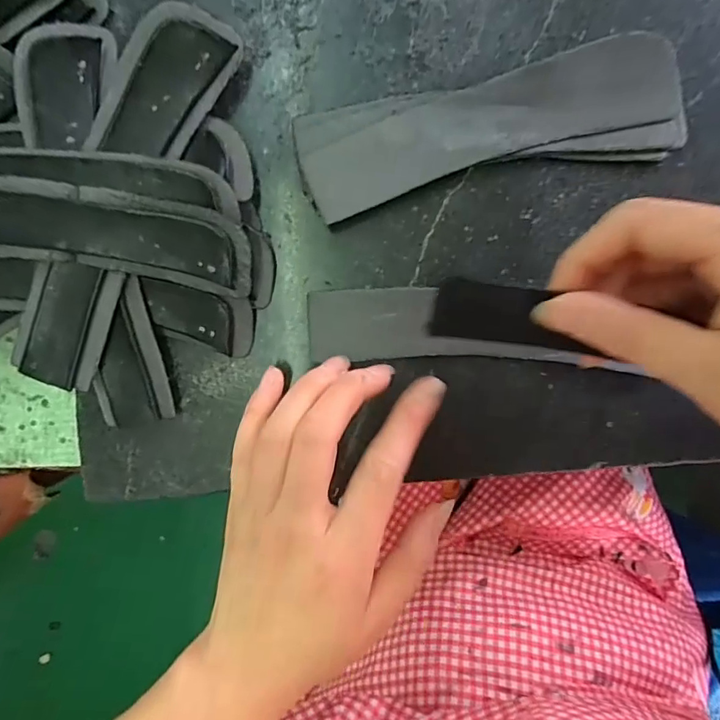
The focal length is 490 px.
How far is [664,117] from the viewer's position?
233mm

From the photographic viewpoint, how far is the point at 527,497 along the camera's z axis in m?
0.339

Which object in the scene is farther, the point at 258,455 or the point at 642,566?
the point at 642,566

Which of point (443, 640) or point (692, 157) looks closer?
point (692, 157)

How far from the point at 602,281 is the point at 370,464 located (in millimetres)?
117

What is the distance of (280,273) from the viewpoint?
243 millimetres

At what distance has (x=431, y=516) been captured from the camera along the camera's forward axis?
222 mm

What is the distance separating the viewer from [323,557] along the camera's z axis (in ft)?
0.652

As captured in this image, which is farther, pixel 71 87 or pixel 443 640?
pixel 443 640

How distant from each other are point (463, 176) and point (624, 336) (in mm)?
117

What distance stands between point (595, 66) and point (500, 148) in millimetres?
55

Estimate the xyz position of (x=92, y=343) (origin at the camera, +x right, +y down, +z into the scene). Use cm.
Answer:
(-12.4, -0.8, 22.5)

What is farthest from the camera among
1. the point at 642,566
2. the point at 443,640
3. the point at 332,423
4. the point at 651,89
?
the point at 642,566

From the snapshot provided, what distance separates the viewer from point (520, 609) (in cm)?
30.9

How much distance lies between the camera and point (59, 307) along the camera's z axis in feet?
0.718

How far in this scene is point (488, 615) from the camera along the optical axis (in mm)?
305

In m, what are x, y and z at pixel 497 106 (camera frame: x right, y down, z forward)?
(0.064, -0.118, 0.227)

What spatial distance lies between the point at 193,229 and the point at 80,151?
0.189 ft

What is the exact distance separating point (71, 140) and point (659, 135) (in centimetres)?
27.1

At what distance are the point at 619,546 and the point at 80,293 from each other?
1.244ft

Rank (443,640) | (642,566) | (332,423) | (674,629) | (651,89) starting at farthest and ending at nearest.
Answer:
(642,566) > (674,629) > (443,640) > (651,89) > (332,423)

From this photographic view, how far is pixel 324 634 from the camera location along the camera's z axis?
20.6cm

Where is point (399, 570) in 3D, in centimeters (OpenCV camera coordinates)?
(1.8, 9.4, 21.7)
